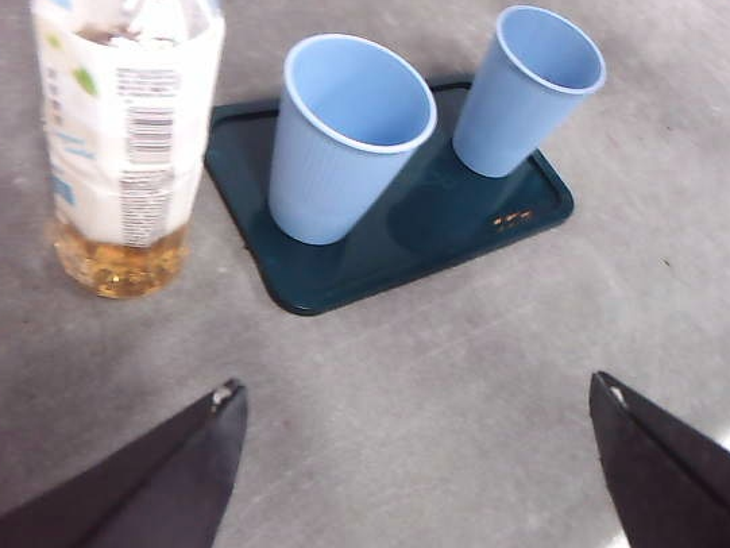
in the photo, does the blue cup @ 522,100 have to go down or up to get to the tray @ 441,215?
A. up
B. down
B. down

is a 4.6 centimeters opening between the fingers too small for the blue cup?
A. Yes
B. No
A. Yes

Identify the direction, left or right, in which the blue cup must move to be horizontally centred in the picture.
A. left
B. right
A. left

